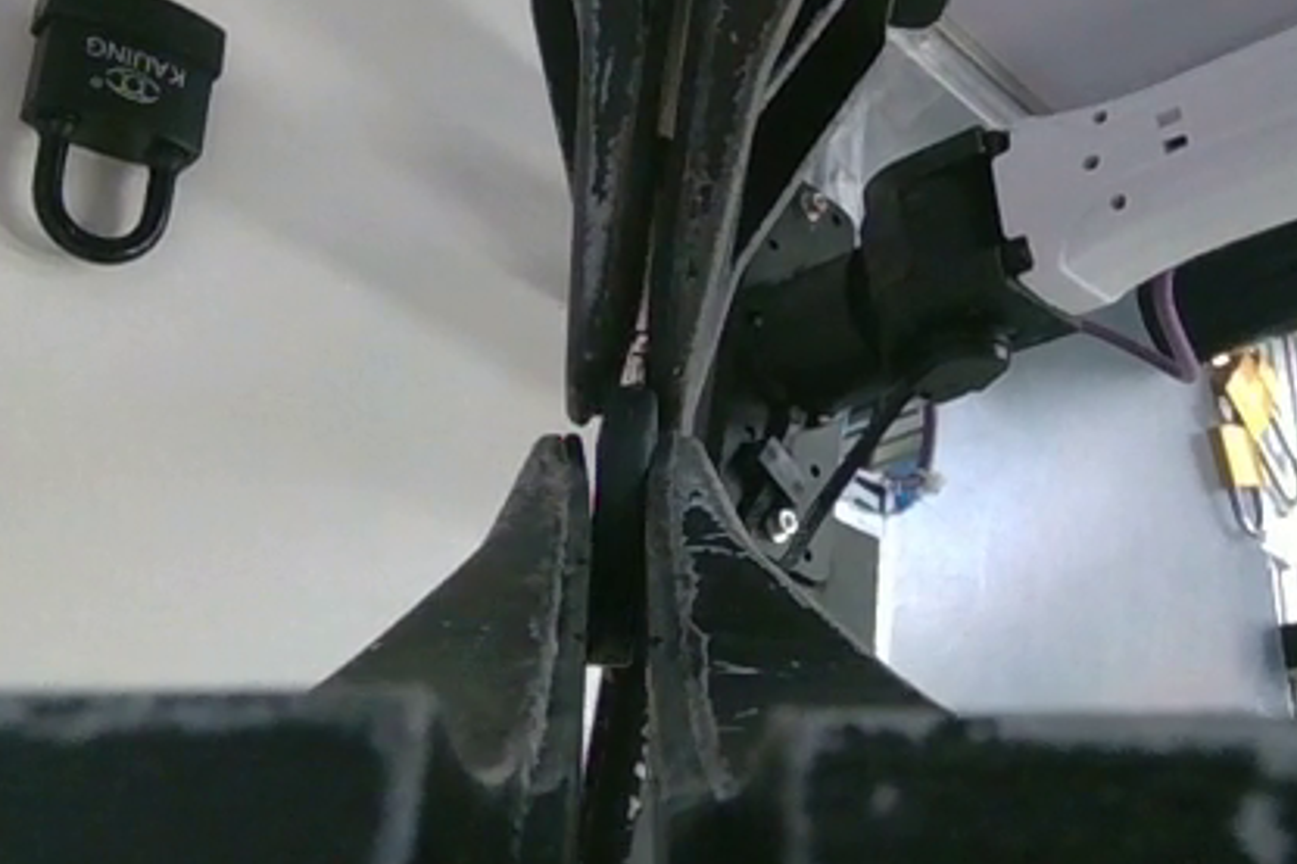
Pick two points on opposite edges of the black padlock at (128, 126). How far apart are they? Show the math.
True span ~ 5.1 cm
Edges: (27, 101), (200, 144)
Span in the image = sqrt((200 - 27)**2 + (144 - 101)**2) = 178 px
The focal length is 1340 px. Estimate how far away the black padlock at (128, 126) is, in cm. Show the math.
Depth = focal length * true span / span in the image = 1340 * 5.1 / 178 = 38.4 cm
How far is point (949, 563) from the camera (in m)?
0.647
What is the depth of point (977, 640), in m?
0.636
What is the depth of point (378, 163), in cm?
50.2
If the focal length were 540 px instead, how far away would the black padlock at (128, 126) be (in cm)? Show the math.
Depth = focal length * true span / span in the image = 540 * 5.1 / 178 = 15.5 cm
